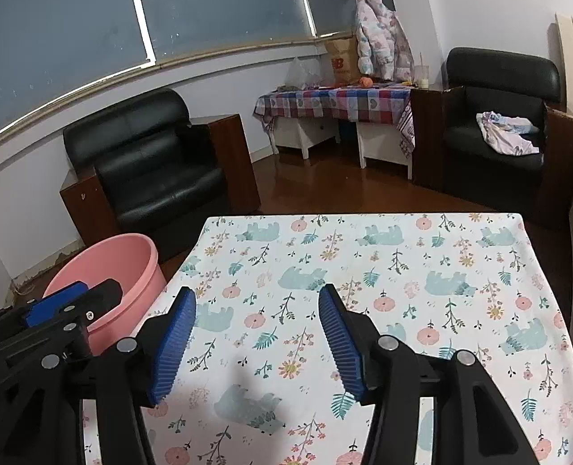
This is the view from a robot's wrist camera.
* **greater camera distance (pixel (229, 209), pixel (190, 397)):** pixel (229, 209)
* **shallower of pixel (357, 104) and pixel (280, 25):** pixel (357, 104)
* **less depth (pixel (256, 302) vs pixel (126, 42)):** pixel (256, 302)
